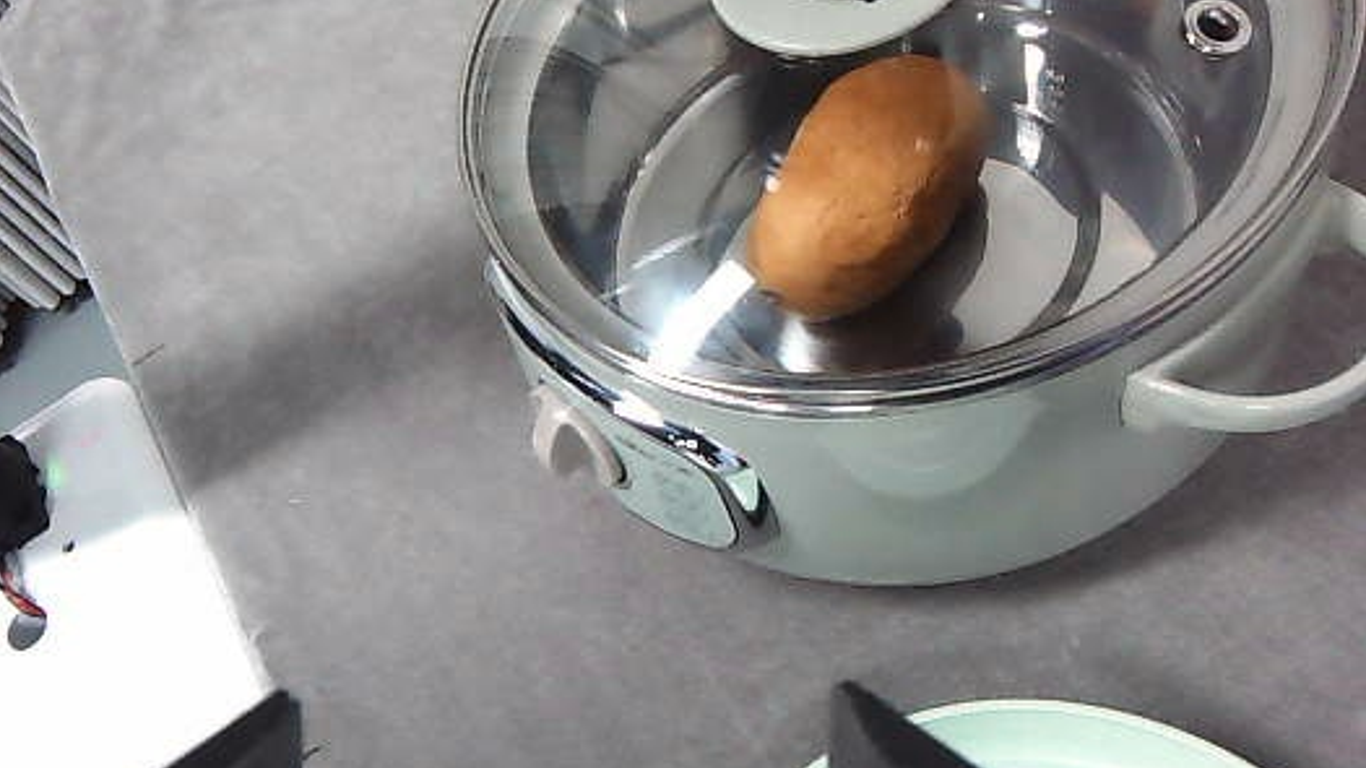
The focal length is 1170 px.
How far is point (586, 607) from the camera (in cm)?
42.8
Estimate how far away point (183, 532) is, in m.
0.499
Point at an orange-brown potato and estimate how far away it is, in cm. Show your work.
Location: (870, 188)
Opposite edges: (790, 309), (949, 64)
Apparent size = sqrt((949 - 790)^2 + (309 - 64)^2) = 292 px
Physical size: about 8.9 cm
Distance from the camera = focal length * physical size / apparent size = 1170 * 8.9 / 292 = 35.7 cm
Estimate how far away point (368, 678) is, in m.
0.441
